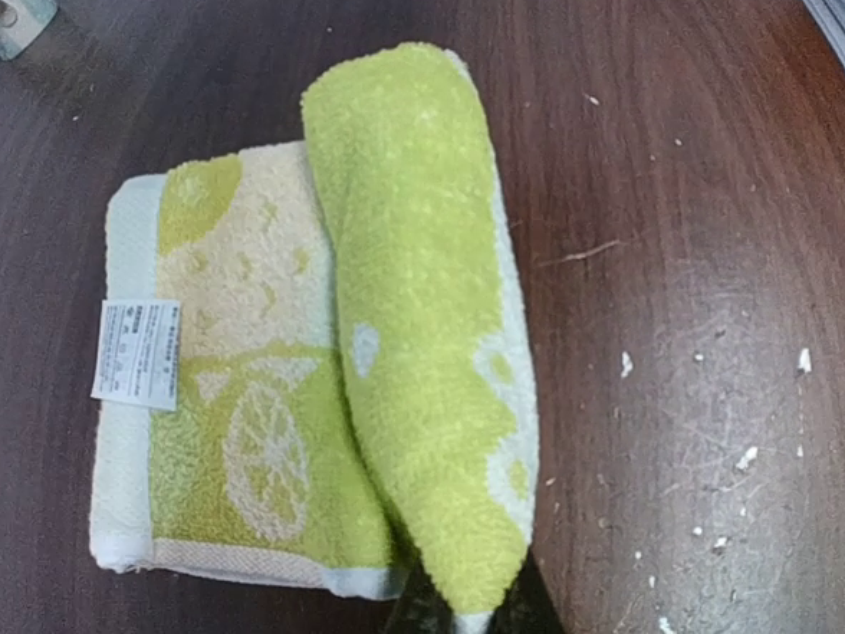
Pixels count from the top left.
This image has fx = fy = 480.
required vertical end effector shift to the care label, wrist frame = Up by 3.0 centimetres.
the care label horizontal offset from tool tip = Left by 9.9 centimetres.
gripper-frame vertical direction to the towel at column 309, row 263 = Up.
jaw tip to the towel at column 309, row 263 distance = 7.9 centimetres.
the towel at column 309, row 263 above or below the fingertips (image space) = Above.
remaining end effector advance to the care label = 4.2 centimetres.
